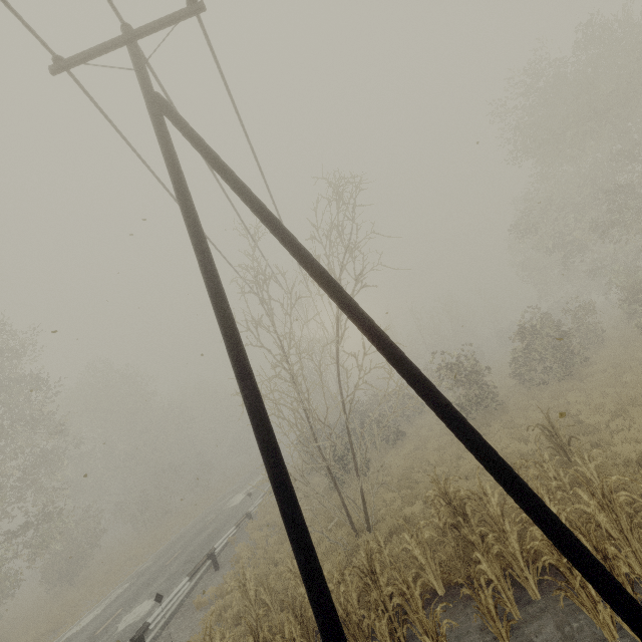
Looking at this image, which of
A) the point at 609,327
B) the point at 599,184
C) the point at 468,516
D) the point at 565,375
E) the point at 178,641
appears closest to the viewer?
the point at 468,516

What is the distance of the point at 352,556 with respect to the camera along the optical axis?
10.3 metres

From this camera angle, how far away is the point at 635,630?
3.54m

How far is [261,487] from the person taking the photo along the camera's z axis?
26875 millimetres

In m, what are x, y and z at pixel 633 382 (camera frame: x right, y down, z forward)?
(11.92, 2.35, 12.24)

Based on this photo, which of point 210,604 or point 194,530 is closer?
point 210,604

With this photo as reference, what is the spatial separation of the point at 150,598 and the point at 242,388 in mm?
15527

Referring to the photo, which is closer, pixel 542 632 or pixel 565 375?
pixel 542 632

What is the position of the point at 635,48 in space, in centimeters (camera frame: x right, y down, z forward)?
(1610, -1395, 1644)

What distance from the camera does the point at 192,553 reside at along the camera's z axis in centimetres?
1730

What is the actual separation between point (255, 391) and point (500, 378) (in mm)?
25994

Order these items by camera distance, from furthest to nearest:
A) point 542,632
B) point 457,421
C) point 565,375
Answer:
point 565,375 → point 542,632 → point 457,421

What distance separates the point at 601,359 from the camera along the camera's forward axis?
1670cm

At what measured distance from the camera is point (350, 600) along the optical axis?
21.9 ft

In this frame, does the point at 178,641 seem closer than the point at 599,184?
Yes

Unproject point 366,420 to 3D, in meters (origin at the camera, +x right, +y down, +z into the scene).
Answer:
(2.96, 6.48, 20.84)

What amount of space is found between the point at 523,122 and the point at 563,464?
837 inches

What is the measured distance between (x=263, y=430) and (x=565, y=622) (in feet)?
20.0

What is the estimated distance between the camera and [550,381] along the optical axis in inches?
688

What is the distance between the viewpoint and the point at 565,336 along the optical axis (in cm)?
1694
